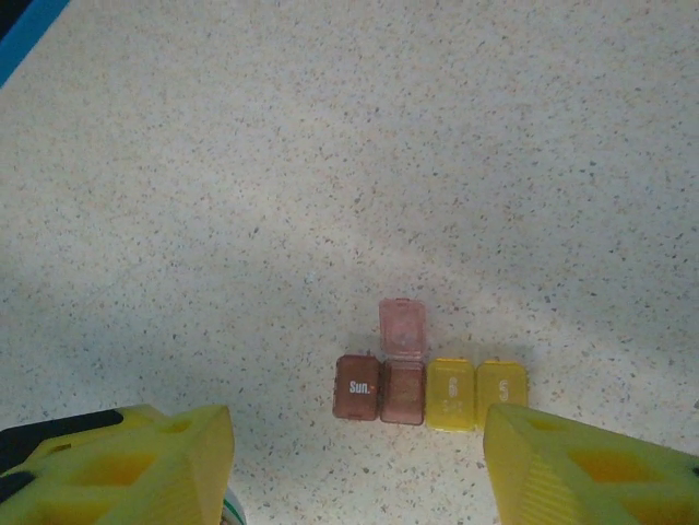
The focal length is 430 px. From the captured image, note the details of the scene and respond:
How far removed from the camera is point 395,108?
354 millimetres

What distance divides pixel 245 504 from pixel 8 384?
237 mm

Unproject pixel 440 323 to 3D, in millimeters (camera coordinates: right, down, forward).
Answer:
(61, 38, 291)

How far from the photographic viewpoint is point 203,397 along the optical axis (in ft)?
1.026

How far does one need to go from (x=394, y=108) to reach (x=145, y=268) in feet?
0.815

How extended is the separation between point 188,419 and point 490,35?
0.383 meters

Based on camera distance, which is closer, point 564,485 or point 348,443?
point 564,485

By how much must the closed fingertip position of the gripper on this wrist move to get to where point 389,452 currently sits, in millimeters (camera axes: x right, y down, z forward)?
(23, 84, 180)

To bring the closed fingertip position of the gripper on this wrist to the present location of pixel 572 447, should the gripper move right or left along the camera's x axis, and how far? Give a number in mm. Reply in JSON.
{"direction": "right", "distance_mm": 35}

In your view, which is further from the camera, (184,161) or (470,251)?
(184,161)

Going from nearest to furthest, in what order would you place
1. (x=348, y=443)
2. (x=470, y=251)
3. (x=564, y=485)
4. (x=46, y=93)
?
(x=564, y=485)
(x=348, y=443)
(x=470, y=251)
(x=46, y=93)

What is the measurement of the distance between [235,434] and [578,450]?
0.894ft

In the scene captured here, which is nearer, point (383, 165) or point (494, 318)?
point (494, 318)

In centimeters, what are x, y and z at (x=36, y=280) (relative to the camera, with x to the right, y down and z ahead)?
(-28.6, 1.2, 38.4)

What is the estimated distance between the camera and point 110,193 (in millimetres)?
397

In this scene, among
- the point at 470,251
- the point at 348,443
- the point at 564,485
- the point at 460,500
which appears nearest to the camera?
the point at 564,485

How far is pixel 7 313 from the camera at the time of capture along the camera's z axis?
38.0 centimetres

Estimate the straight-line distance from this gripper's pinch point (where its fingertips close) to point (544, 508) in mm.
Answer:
39

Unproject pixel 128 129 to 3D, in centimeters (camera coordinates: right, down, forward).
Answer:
(-22.0, -13.5, 41.8)

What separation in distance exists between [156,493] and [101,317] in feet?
1.139

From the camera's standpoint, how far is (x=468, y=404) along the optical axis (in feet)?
0.815

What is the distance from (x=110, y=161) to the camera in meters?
0.410

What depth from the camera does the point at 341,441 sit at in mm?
282

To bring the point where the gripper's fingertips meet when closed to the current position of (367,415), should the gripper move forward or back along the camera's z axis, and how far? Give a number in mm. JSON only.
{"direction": "forward", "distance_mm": 168}

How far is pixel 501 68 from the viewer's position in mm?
343

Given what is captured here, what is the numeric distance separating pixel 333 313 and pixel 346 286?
22mm

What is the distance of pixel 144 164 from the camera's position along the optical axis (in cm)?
39.9
